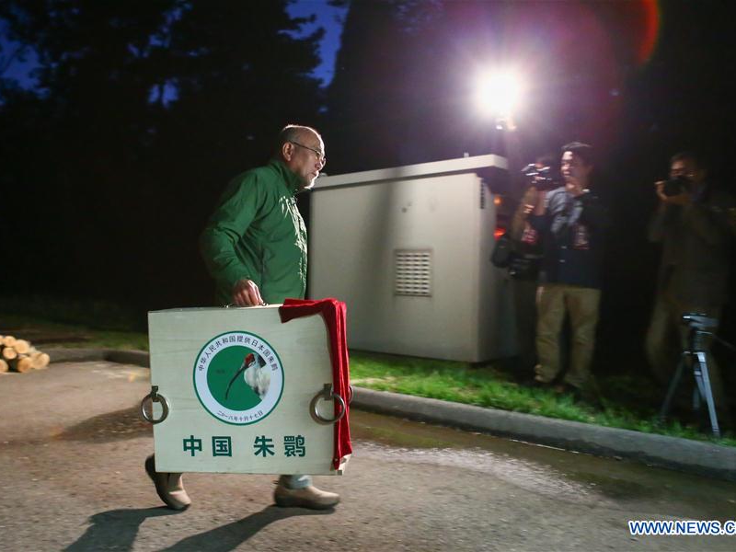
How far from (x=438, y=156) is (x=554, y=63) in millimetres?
6010

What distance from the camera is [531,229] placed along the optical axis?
6.85 meters

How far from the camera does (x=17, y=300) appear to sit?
62.3 feet

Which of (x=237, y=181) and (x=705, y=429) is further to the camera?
(x=705, y=429)

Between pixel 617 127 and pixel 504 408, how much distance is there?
4.38 m

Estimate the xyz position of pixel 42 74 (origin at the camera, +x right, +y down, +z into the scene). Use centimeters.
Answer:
(-1275, -792, 2753)

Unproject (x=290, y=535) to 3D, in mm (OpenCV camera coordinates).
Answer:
(-372, 1244, 3373)

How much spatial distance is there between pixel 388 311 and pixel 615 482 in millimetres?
4669

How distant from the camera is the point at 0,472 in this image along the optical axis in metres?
4.38

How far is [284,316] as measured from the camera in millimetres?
3051

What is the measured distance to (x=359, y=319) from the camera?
901 cm

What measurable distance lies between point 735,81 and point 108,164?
21.1 meters

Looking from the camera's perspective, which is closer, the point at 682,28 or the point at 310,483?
the point at 310,483

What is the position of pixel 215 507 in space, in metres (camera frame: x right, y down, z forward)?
(-0.81, 1.24, 3.76)

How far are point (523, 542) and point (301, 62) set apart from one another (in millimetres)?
19521

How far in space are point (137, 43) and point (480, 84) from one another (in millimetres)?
18520

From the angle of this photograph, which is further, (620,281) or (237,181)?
(620,281)

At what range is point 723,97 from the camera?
7496mm

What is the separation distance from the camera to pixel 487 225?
805 centimetres

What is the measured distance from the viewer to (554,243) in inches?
261

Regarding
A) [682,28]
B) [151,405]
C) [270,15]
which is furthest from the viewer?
[270,15]

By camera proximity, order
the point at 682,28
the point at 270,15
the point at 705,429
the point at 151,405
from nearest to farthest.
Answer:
1. the point at 151,405
2. the point at 705,429
3. the point at 682,28
4. the point at 270,15

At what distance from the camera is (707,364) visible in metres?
5.49
